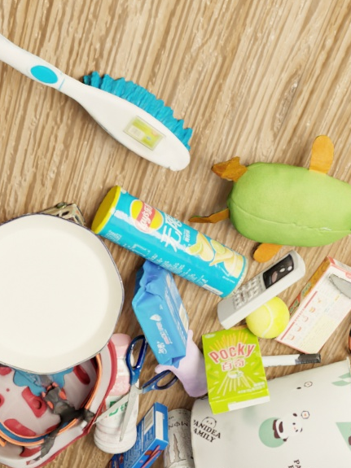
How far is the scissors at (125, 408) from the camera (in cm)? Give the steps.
Edge pixels: (141, 335), (107, 452)
Physical size across the line of sight ≈ 18.5 cm
Apparent size = √((141 − 107)² + (452 − 335)²) = 122 px
Focal length ≈ 750 px
Depth = focal length × physical size / apparent size = 750 × 18.5 / 122 = 113.7 cm
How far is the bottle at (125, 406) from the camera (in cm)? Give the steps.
Edge pixels: (127, 340), (115, 453)
Physical size across the line of sight ≈ 17.7 cm
Apparent size = √((127 − 115)² + (453 − 340)²) = 114 px
Depth = focal length × physical size / apparent size = 750 × 17.7 / 114 = 116.4 cm
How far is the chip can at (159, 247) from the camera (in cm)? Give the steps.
Edge pixels: (99, 204), (240, 282)
Physical size across the line of sight ≈ 22.0 cm
Apparent size = √((240 − 99)² + (282 − 204)²) = 161 px
Depth = focal length × physical size / apparent size = 750 × 22.0 / 161 = 102.5 cm
